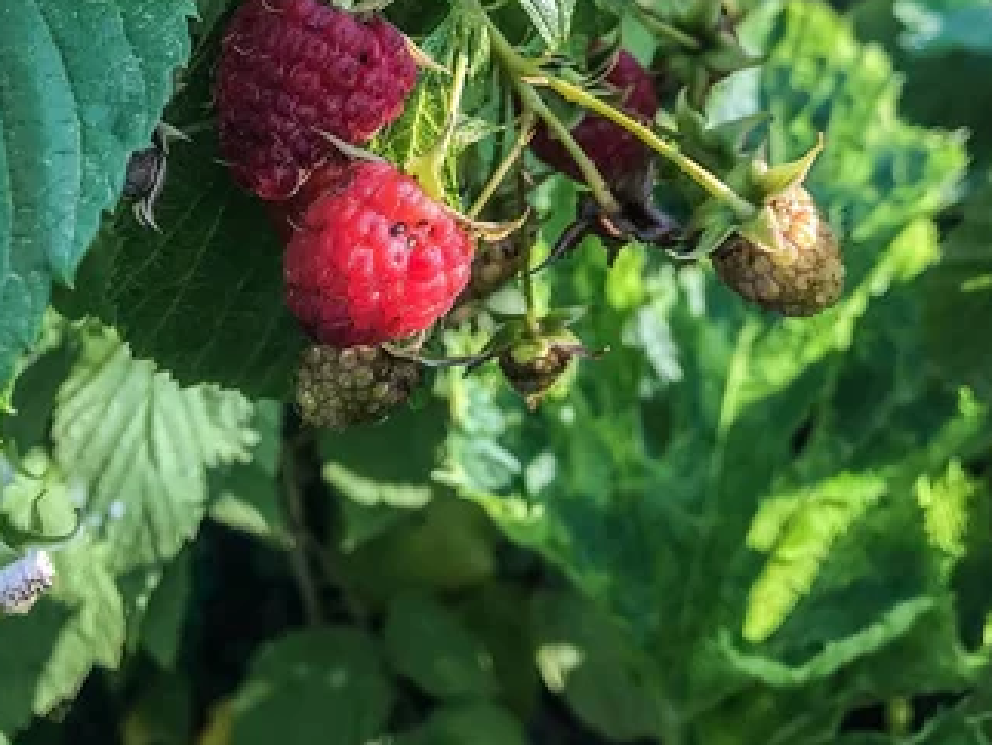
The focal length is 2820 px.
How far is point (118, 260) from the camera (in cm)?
28.4
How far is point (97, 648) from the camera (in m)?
0.402
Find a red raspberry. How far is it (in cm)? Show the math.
Position in the image: (303, 84)
Edge pixels: (226, 158), (377, 16)
Apparent span = √((377 - 226)² + (158 - 16)²) = 207 px
True span ≈ 1.9 cm
Depth = focal length × true span / apparent span = 2820 × 1.9 / 207 = 25.9 cm
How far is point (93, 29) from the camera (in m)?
0.252
